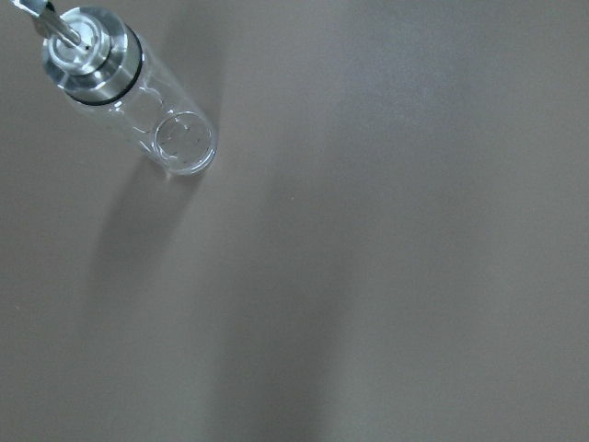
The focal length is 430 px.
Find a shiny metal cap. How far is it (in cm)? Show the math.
Location: (95, 71)
Edges: (60, 87), (123, 23)
Size in the image = √((123 − 60)² + (87 − 23)²) = 90 px
Physical size ≈ 5.0 cm
Distance = focal length × physical size / size in the image = 430 × 5.0 / 90 = 23.9 cm
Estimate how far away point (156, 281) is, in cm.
38.1
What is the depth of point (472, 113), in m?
0.378
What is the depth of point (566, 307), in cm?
35.3
